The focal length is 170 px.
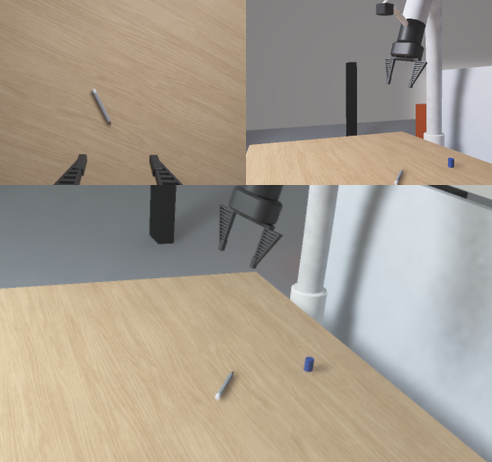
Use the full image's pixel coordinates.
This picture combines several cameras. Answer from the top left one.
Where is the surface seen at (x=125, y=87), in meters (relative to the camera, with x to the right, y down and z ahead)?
(0.004, -0.013, 0.400)

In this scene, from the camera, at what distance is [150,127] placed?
1.385 ft

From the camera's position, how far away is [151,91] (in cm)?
41.2

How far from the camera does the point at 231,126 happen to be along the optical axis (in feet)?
1.512

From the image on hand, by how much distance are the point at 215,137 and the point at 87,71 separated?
0.375 meters

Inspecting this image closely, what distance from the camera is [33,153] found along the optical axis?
38.0 cm

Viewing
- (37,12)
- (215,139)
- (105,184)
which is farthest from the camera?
(215,139)

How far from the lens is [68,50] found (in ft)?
1.208

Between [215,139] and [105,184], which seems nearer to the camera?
[105,184]

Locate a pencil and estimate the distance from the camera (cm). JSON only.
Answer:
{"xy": [101, 106], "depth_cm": 38.7}

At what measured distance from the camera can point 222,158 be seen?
0.468 meters

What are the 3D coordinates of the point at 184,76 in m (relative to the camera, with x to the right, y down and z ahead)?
(0.151, -0.039, 0.422)

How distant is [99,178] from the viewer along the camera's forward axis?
415 mm

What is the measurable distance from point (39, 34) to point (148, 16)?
9.81 inches

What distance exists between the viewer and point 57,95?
375 millimetres

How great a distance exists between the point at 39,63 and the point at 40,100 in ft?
0.273

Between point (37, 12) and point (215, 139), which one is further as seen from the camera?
point (215, 139)

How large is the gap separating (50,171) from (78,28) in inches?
13.52
